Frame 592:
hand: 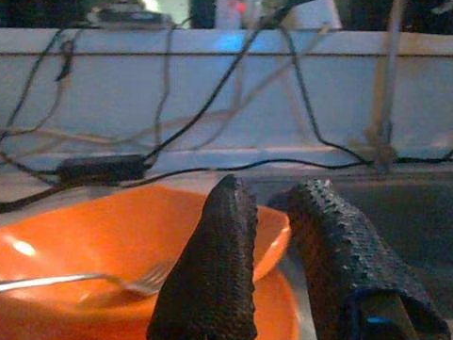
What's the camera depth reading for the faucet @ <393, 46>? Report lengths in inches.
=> approx. 23.5 inches
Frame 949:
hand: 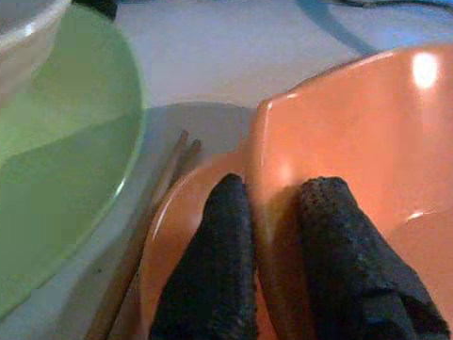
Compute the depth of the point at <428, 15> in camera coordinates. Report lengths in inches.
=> approx. 15.9 inches
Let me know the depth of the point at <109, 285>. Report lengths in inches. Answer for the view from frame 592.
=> approx. 11.7 inches
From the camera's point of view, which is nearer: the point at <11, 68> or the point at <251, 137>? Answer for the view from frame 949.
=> the point at <251, 137>
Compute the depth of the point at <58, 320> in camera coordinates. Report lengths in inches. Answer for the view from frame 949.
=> approx. 5.2 inches
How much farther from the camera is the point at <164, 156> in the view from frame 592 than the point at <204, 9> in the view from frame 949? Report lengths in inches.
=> 13.5 inches
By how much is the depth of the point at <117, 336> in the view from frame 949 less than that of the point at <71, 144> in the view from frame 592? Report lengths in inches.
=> 20.8 inches
